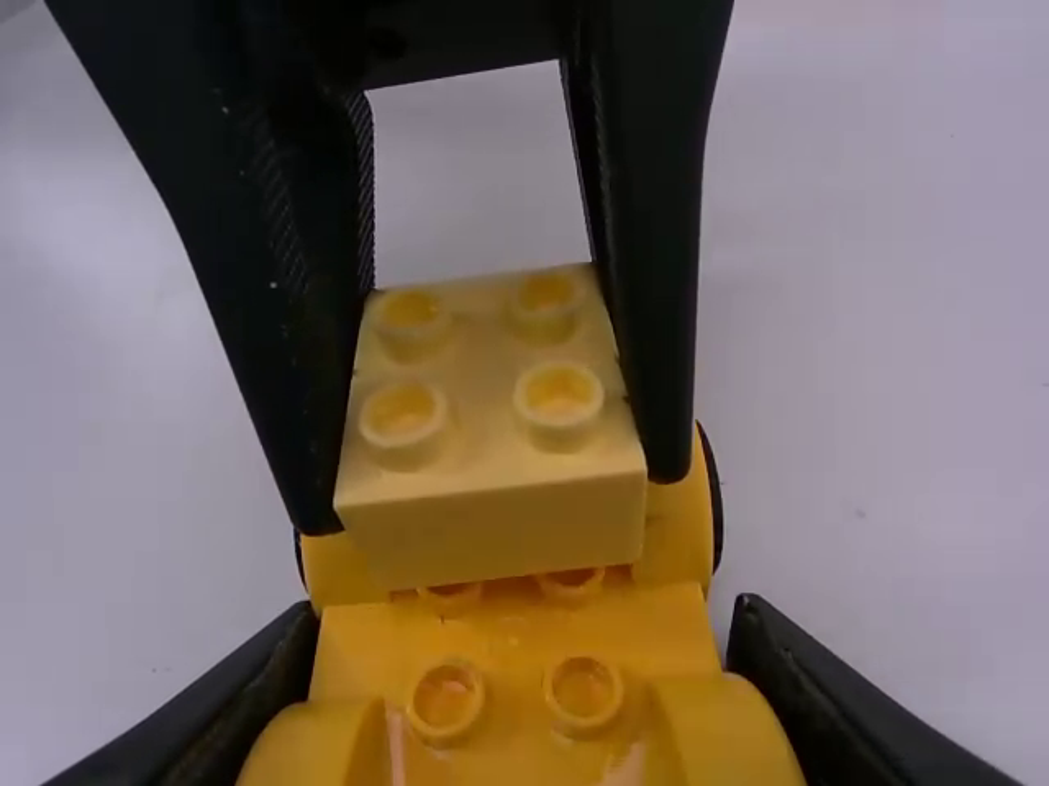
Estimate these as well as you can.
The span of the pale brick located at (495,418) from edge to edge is 3 centimetres.
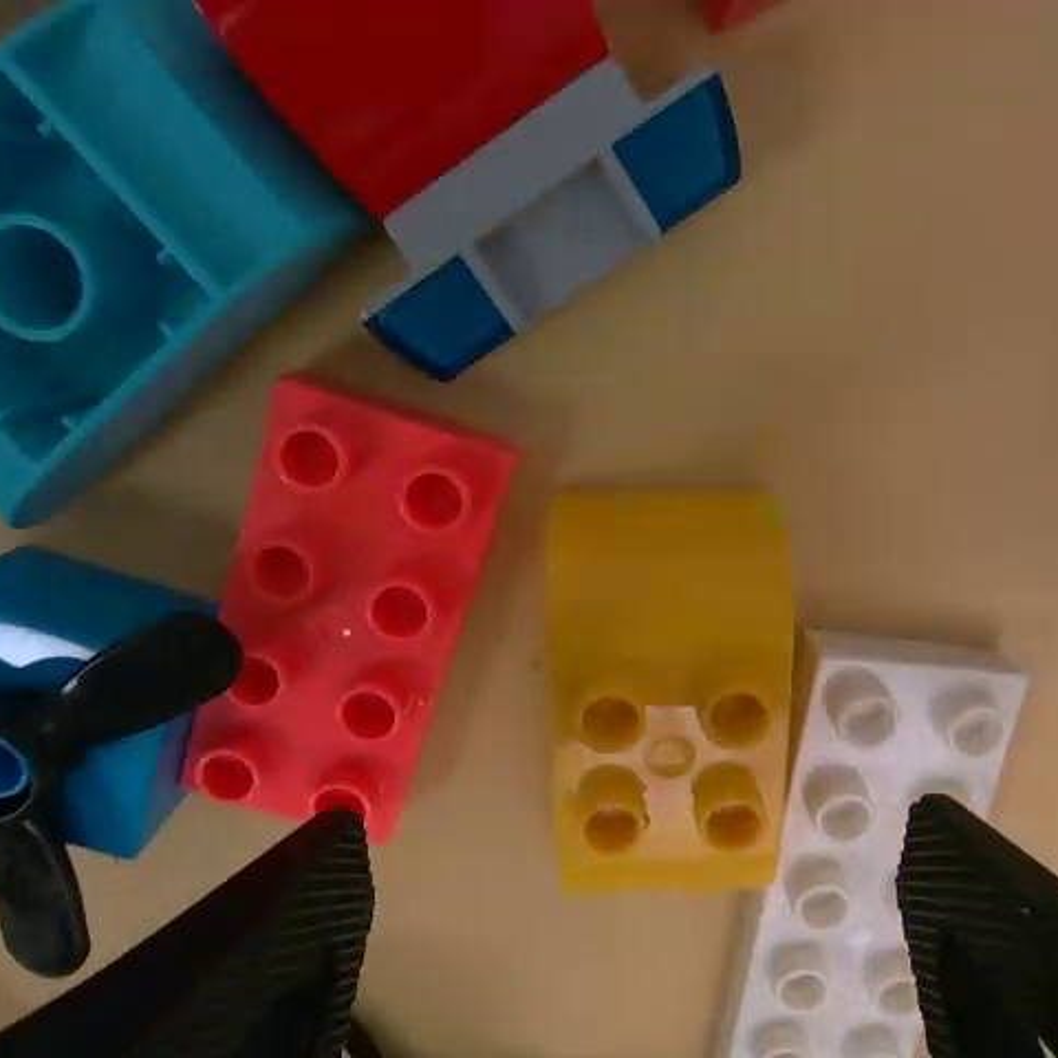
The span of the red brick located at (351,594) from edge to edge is 3 centimetres.
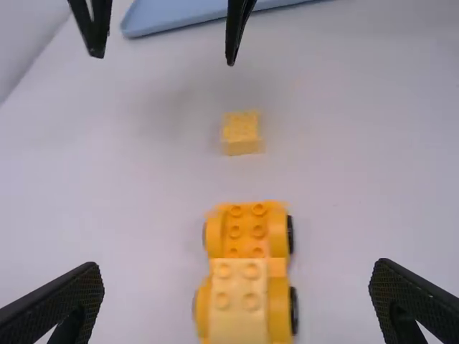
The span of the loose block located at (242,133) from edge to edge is 3 centimetres.
